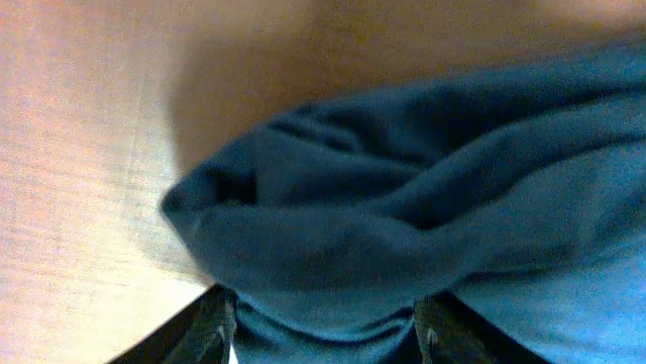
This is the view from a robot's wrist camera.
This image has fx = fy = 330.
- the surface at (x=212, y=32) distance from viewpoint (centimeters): 7.2
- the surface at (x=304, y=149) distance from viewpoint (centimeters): 8.6
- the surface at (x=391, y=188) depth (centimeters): 9.1
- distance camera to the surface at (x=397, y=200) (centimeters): 9.1
